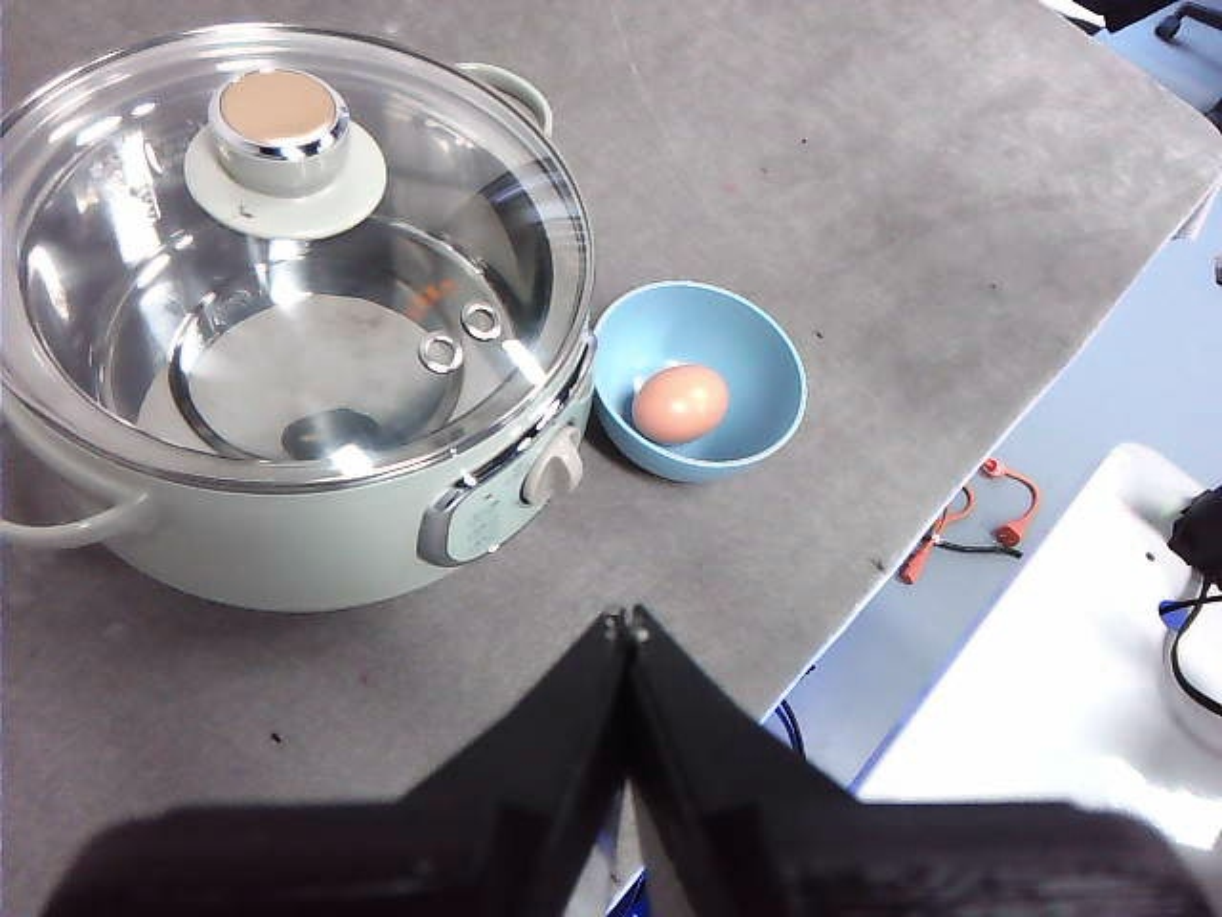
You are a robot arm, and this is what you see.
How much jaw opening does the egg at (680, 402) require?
My estimate is 0.054 meters.
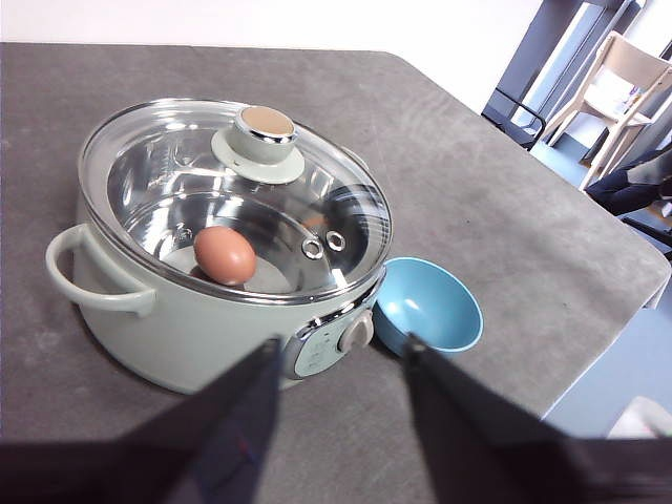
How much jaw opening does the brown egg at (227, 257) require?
My estimate is 0.057 meters.
